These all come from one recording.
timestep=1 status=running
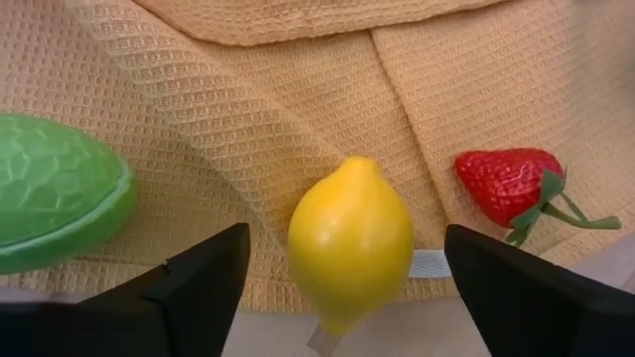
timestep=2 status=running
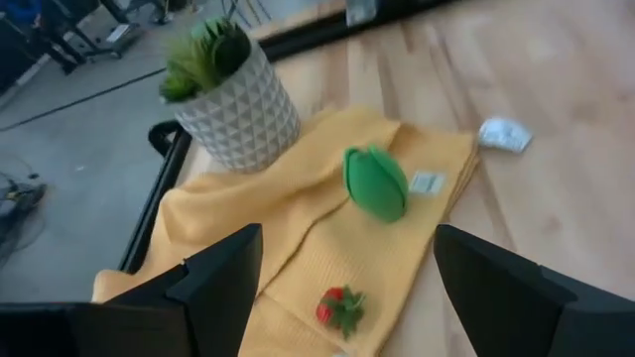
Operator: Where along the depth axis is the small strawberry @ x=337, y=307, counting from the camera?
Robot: Roughly 25.3 centimeters from the viewpoint.
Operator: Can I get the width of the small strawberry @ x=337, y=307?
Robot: Around 3.6 centimeters across.
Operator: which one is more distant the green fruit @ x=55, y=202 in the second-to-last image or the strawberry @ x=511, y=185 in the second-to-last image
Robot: The strawberry, I'd say.
